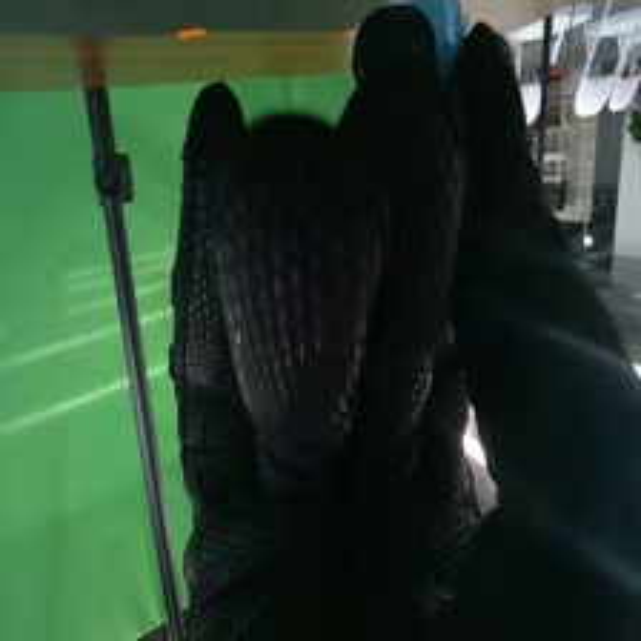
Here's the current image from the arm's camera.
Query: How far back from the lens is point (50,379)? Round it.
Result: 41 inches.
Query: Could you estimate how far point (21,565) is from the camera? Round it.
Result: 42 inches.
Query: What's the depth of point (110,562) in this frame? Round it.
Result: 47 inches.
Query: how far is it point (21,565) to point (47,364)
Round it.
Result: 16 inches.
